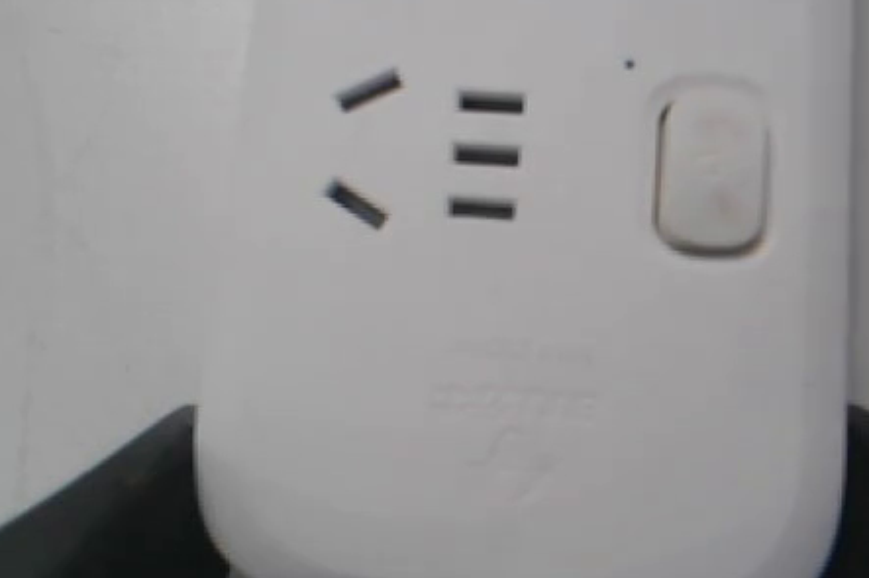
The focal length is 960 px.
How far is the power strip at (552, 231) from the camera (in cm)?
10.5
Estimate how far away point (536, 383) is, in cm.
10.0
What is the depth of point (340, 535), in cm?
9.9
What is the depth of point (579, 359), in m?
0.10
